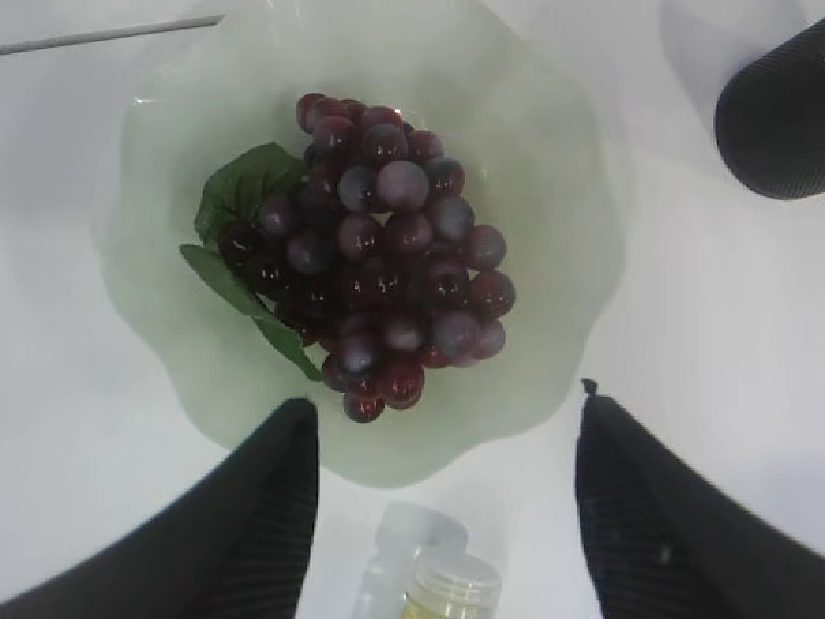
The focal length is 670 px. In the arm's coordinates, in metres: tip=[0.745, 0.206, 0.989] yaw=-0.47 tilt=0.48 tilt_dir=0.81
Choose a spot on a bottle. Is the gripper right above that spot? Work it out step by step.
Bottle: at (456, 585)
Where the gripper would land: (388, 379)
Offset right in the image ~ 0.031 m
Offset up in the image ~ -0.088 m
Image right, in the arm's axes = (cos(yaw), sin(yaw)) = (cos(-0.47), sin(-0.47)) = (0.892, -0.453)
Image up, in the arm's axes = (-sin(yaw), cos(yaw)) = (0.453, 0.892)
Move = offset right * image right + offset up * image up = 0.031 * (0.892, -0.453) + (-0.088) * (0.453, 0.892) = (-0.012, -0.093) m
Goal = tip + move = (0.745, 0.206) + (-0.012, -0.093) = (0.733, 0.113) m
Distance to move = sqrt((-0.012)**2 + (-0.093)**2) = 0.094 m
Lined up (within 0.02 m)? 0.094 >= 0.02, so no
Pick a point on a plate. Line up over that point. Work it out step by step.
Plate: at (416, 47)
Where the gripper would land: (388, 379)
Offset right in the image ~ 0.013 m
Offset up in the image ~ 0.151 m
Image right, in the arm's axes = (cos(yaw), sin(yaw)) = (cos(-0.47), sin(-0.47)) = (0.892, -0.453)
Image up, in the arm's axes = (-sin(yaw), cos(yaw)) = (0.453, 0.892)
Move = offset right * image right + offset up * image up = 0.013 * (0.892, -0.453) + 0.151 * (0.453, 0.892) = (0.080, 0.129) m
Goal = tip + move = (0.745, 0.206) + (0.080, 0.129) = (0.825, 0.335) m
Distance to move = sqrt(0.080**2 + 0.129**2) = 0.152 m
Lined up already (within 0.02 m)? 0.152 >= 0.02, so no
